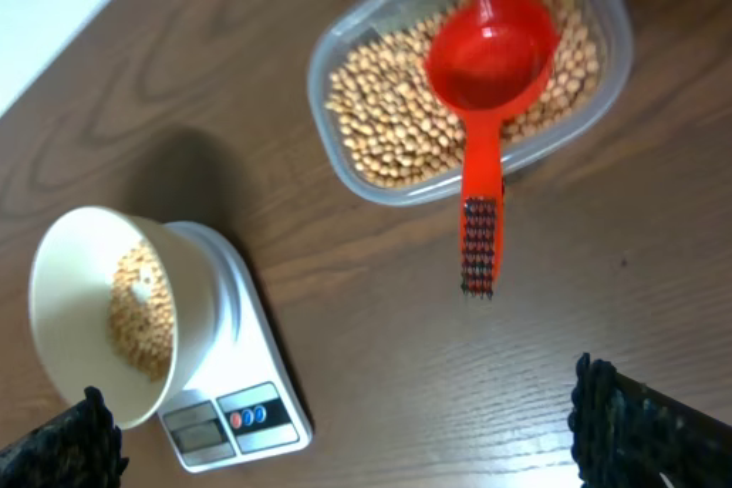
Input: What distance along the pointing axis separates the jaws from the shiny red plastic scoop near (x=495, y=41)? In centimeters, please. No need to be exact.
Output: 20
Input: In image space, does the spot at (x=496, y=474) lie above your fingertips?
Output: no
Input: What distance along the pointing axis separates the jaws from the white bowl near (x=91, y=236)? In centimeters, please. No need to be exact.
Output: 27
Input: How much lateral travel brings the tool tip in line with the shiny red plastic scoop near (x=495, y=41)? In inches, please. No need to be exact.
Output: right by 4
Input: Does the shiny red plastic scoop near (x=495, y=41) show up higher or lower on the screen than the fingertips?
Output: higher
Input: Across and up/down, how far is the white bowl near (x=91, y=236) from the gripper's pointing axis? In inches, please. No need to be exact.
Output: left by 8, down by 3
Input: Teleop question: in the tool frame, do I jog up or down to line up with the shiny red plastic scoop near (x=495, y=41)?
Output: up
